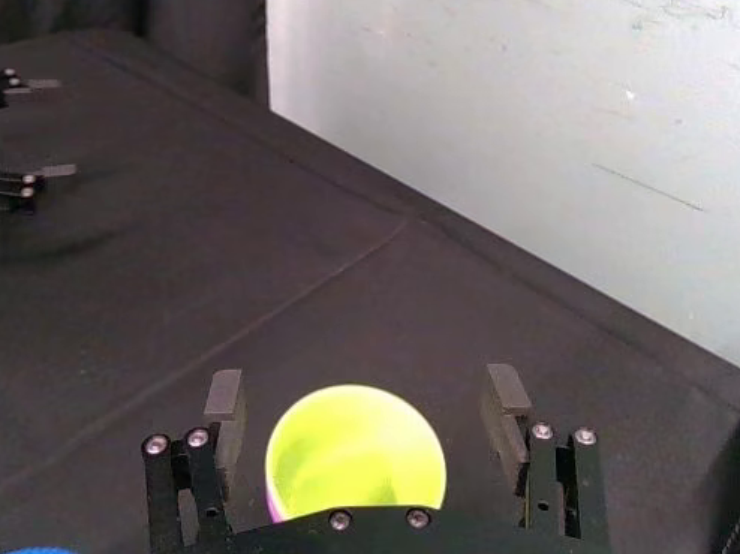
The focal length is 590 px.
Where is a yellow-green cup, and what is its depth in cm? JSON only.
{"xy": [352, 445], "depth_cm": 25.8}
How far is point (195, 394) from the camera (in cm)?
33.7
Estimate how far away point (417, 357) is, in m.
0.366
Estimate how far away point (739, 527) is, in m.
0.287
